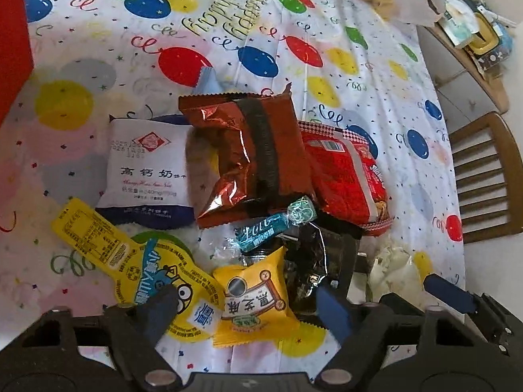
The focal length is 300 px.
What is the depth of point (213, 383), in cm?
5.9
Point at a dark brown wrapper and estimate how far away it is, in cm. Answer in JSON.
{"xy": [253, 131], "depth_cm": 16.1}
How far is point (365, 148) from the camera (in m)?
0.24
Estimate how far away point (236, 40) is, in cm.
24.2
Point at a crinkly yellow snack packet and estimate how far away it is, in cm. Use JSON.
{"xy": [257, 313], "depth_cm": 13.9}
